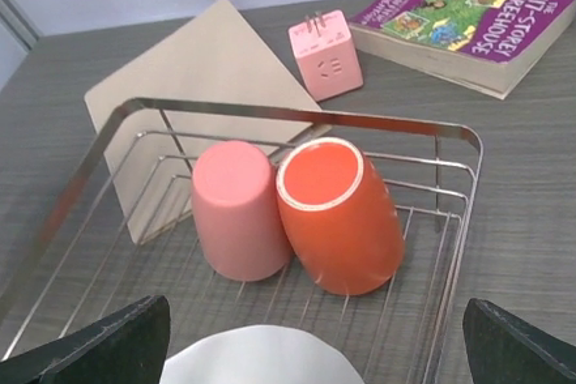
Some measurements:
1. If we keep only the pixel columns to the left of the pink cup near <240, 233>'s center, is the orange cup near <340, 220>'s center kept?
no
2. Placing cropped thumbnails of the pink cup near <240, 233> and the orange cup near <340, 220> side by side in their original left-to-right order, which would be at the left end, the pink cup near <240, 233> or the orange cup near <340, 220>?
the pink cup
